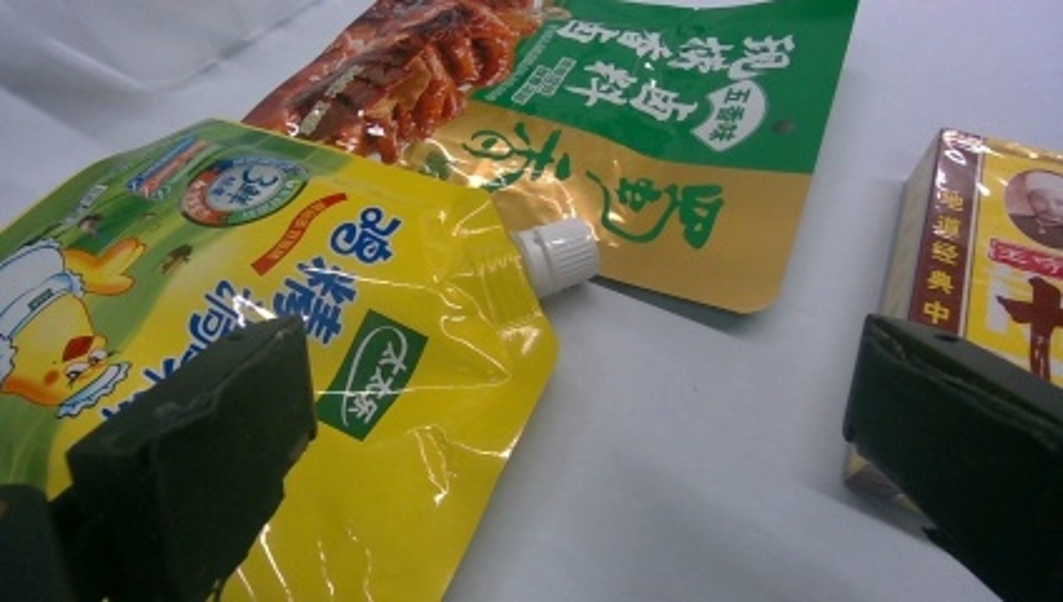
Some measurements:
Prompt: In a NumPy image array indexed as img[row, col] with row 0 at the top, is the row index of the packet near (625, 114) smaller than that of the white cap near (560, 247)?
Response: yes

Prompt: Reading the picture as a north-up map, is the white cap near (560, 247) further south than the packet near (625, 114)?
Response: yes

